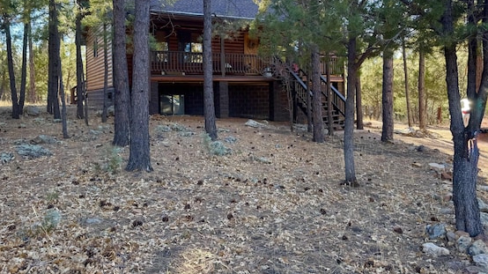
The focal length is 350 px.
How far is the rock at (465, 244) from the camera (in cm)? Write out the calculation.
Opposite edges: (463, 235), (463, 252)
Physical size ≈ 18.8 cm
Size in pixels = 252 − 235 = 17 px
Distance = focal length × physical size ÷ size in pixels = 350 × 18.8 ÷ 17 = 387.1 cm
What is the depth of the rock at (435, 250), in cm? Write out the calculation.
Opposite edges: (421, 245), (449, 255)
Physical size ≈ 30.3 cm
Size in pixels = √((449 − 421)² + (255 − 245)²) = 30 px
Distance = focal length × physical size ÷ size in pixels = 350 × 30.3 ÷ 30 = 353.5 cm
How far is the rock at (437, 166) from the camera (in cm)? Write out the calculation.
Opposite edges: (428, 164), (445, 167)
Physical size ≈ 38.5 cm
Size in pixels = √((445 − 428)² + (167 − 164)²) = 17 px
Distance = focal length × physical size ÷ size in pixels = 350 × 38.5 ÷ 17 = 792.6 cm
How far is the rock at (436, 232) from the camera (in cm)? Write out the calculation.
Opposite edges: (425, 231), (446, 231)
Physical size ≈ 23.9 cm
Size in pixels = 446 − 425 = 21 px
Distance = focal length × physical size ÷ size in pixels = 350 × 23.9 ÷ 21 = 398.3 cm
